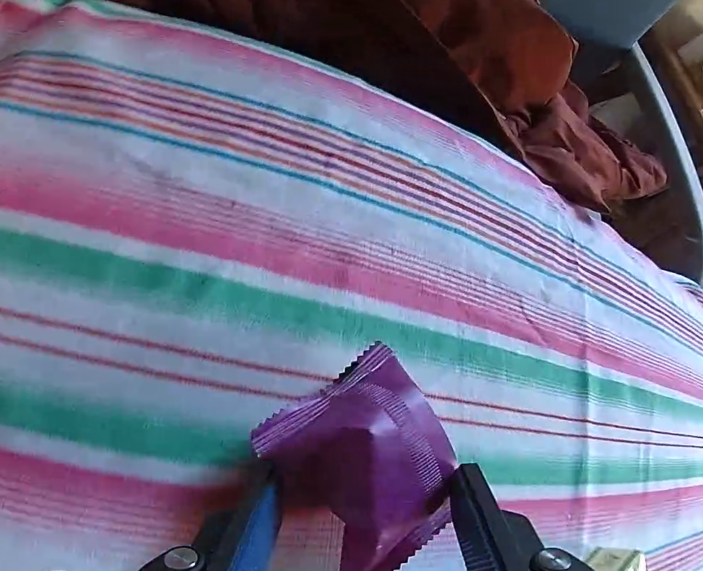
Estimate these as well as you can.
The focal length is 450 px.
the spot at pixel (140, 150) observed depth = 5.5in.
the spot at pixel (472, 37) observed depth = 10.3in.
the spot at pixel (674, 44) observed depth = 30.5in.
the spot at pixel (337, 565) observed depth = 4.8in.
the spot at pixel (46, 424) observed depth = 3.9in.
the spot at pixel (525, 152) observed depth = 11.1in.
